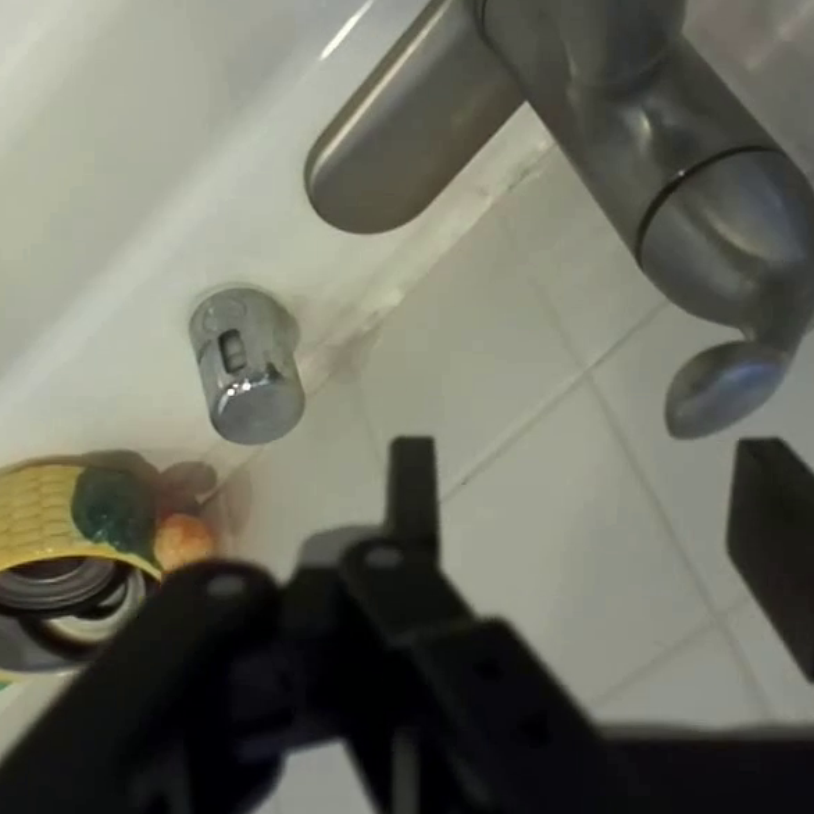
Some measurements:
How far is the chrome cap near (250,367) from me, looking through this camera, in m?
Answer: 0.440
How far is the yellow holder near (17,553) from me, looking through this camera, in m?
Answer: 0.469
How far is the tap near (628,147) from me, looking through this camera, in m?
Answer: 0.296
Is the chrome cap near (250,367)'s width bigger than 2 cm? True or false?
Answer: True.
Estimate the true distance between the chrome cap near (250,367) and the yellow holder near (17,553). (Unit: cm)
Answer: 14.4
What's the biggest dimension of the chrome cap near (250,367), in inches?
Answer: 3.0
